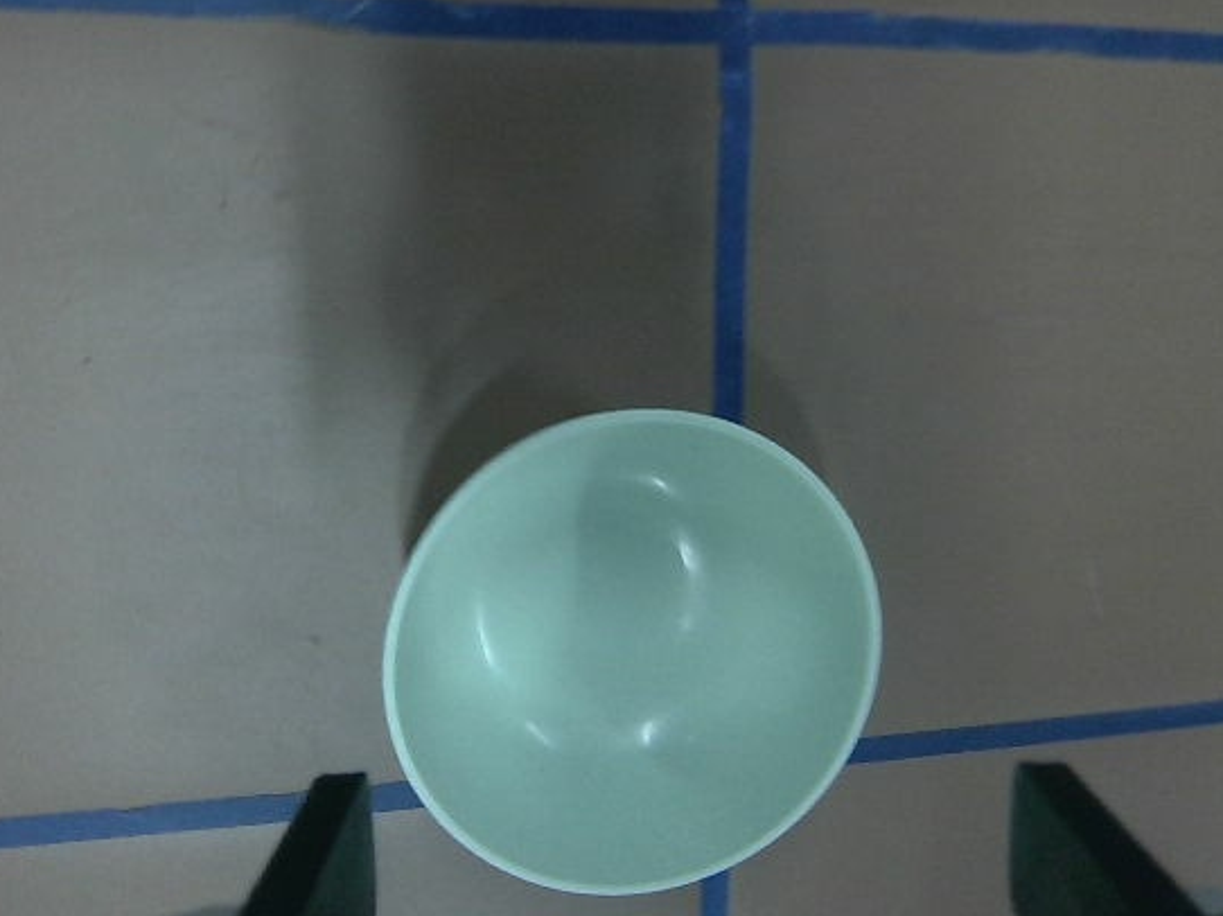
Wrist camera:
### Compute the depth of the green bowl near 630,657 in camera coordinates. Round it.
33 cm

### Is the green bowl near 630,657 more than 27 cm in width?
no

